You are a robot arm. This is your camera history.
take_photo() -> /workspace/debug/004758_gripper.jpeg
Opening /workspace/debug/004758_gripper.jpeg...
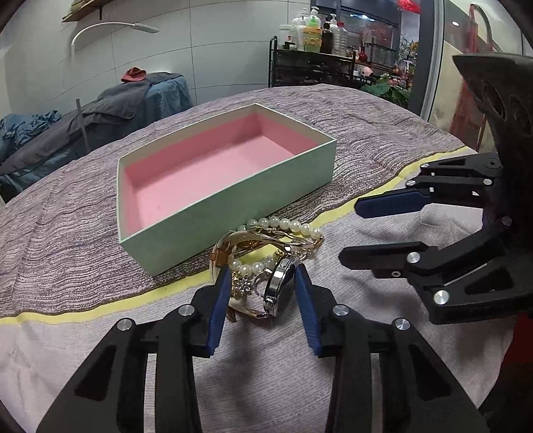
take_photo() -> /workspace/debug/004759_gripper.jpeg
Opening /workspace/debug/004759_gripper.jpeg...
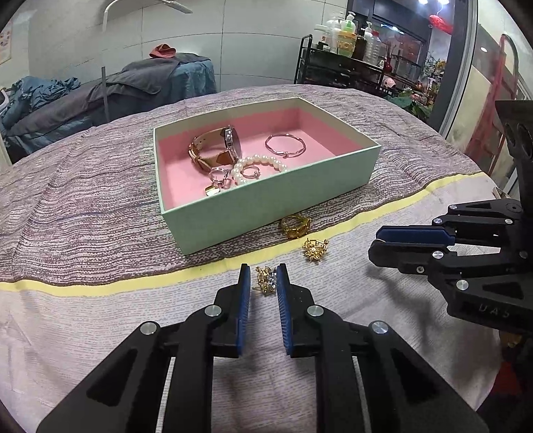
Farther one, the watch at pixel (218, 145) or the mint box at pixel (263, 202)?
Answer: The watch
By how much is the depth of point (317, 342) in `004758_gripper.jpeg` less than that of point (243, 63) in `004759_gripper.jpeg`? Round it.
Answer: 103 centimeters
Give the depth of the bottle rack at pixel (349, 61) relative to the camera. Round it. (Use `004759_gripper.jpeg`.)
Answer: 67 centimeters
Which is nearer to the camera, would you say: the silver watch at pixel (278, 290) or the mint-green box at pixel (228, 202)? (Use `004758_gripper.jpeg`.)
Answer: The silver watch
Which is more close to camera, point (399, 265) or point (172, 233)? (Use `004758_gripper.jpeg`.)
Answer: Point (399, 265)
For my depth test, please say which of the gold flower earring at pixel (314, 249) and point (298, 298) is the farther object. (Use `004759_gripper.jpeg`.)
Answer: The gold flower earring at pixel (314, 249)
